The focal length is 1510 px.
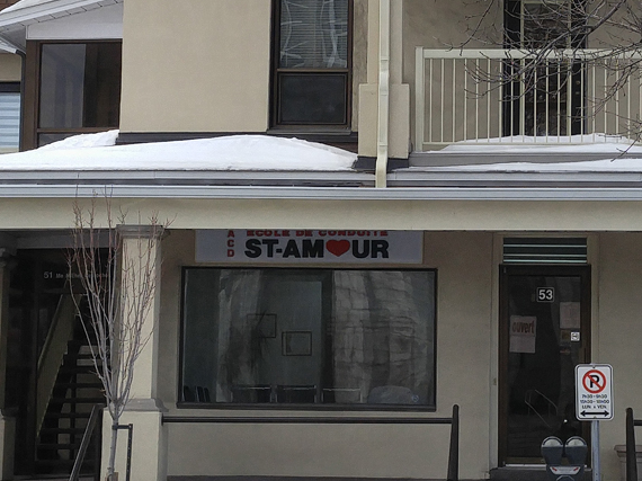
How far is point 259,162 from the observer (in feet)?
49.7

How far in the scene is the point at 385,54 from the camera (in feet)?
48.4

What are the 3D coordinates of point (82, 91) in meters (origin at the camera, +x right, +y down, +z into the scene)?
(-3.01, -1.88, 19.03)

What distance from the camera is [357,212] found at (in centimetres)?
1470

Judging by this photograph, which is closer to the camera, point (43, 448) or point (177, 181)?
point (177, 181)

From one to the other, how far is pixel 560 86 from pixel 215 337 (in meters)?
5.12

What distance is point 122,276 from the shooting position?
44.1ft

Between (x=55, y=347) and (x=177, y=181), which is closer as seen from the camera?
(x=177, y=181)

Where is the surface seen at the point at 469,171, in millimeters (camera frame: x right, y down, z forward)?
(1448, -672, 14710)

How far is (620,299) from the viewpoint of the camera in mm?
16310

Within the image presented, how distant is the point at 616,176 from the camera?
14.4 metres

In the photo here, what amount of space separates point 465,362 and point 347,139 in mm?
2747

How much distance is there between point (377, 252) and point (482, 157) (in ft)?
6.54

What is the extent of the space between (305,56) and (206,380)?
3.75 metres

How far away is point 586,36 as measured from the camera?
12.5m

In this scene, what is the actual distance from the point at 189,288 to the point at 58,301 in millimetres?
2756

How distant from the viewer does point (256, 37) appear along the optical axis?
16.5 meters

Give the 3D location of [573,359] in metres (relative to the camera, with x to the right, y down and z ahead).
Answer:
(2.75, 1.30, 16.43)

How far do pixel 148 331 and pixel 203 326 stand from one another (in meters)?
2.06

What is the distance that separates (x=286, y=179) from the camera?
1459 centimetres

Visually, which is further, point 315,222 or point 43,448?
point 43,448
